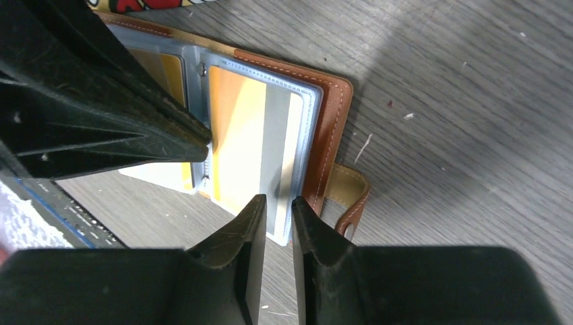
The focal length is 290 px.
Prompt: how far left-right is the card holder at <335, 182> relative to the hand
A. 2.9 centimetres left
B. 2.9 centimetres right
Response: B

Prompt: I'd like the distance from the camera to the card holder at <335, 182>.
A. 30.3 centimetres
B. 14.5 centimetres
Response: B

